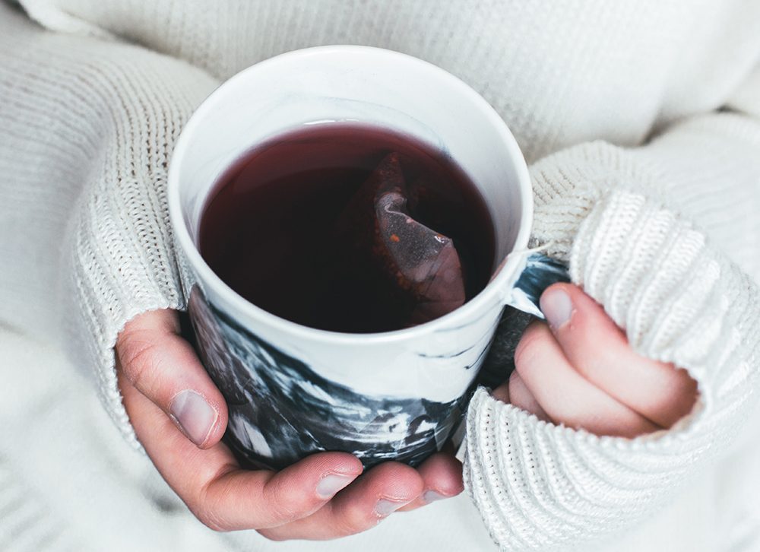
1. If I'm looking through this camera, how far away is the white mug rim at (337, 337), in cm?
22.9
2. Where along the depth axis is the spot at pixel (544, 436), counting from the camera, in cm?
26.7
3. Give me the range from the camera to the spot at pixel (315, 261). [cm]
27.9
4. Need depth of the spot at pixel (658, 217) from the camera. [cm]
25.3
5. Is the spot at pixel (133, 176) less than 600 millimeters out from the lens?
yep
